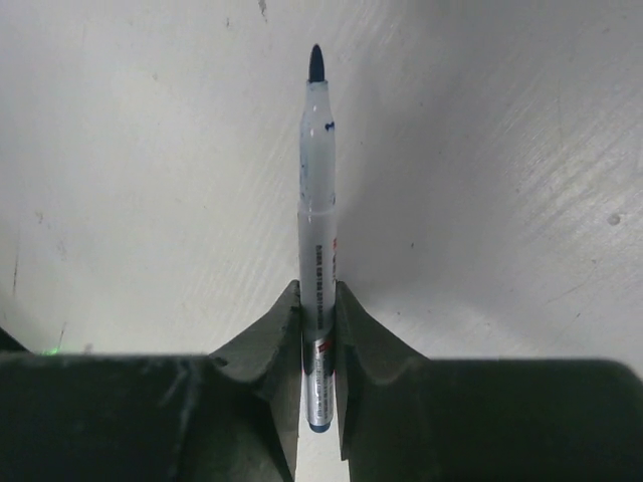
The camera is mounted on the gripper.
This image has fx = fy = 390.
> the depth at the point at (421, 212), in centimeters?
Close to 12.6 centimeters.
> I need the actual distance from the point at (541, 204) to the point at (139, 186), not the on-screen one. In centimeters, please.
The distance is about 15.2 centimeters.
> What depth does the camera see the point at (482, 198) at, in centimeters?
Somewhere near 11.8 centimeters.
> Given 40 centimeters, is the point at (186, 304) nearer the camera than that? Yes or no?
Yes
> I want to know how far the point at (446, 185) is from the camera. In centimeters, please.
That's 12.0 centimeters.
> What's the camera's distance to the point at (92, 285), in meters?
Somewhere near 0.207 meters.
